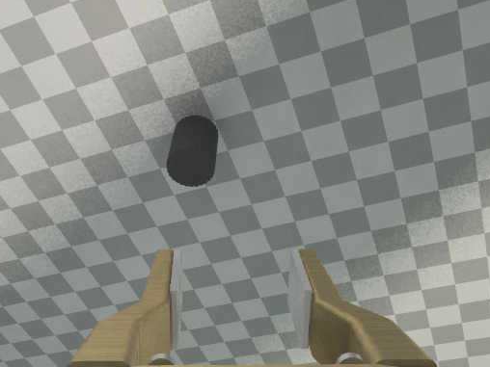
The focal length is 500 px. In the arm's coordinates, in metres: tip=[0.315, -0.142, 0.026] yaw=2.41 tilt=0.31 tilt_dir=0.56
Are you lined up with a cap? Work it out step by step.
Cap: pixel (193, 151)
Spot straight below the gripper: (240, 143)
Offset right in the picture ≈ -0.016 m
Offset up in the picture ≈ 0.011 m
Picture right, in the arm's axes = (cos(yaw), sin(yaw)) = (cos(2.41), sin(2.41)) = (-0.744, 0.668)
Picture up, in the arm's axes = (-sin(yaw), cos(yaw)) = (-0.668, -0.744)
Move = offset right × picture right + offset up × picture up = -0.016 × (-0.744, 0.668) + 0.011 × (-0.668, -0.744) = (0.005, -0.019) m
New position = tip + move = (0.315, -0.142) + (0.005, -0.019) = (0.320, -0.161) m
Distance to move = √(0.005² + (-0.019)²) = 0.01965 m
Lined up (within 0.02 m)? 0.01965 < 0.02, so yes
